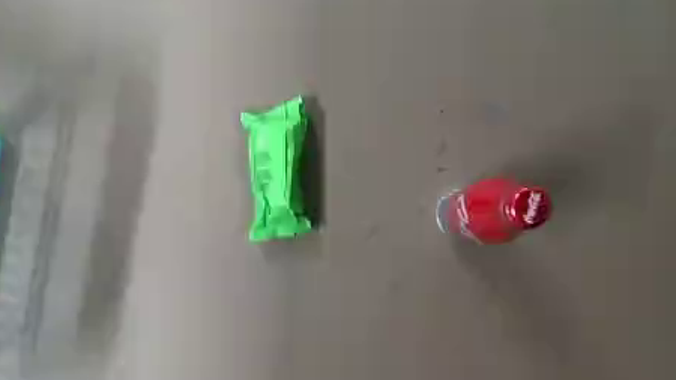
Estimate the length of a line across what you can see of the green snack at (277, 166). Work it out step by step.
Actual size ≈ 11.9 cm
Opposite edges: (273, 109), (283, 238)
Apparent size = √((283 - 273)² + (238 - 109)²) = 129 px
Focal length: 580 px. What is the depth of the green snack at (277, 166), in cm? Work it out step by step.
Distance = focal length × actual size / apparent size = 580 × 11.9 / 129 = 53.5 cm
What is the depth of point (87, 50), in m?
0.549
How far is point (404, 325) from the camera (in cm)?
56.3
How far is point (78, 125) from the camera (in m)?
0.554
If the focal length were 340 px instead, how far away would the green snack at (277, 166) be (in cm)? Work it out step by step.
Distance = focal length × actual size / apparent size = 340 × 11.9 / 129 = 31.4 cm
